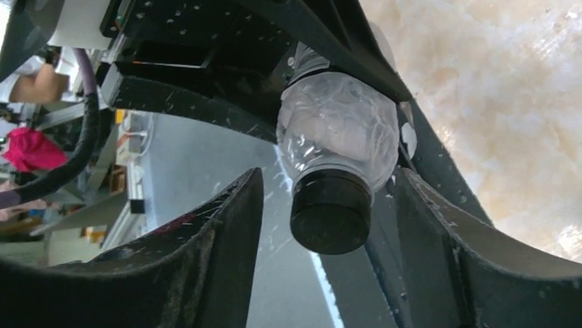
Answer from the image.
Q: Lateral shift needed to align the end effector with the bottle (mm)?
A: right: 2 mm
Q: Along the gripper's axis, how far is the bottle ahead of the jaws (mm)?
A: 25 mm
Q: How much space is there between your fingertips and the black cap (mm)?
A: 16 mm
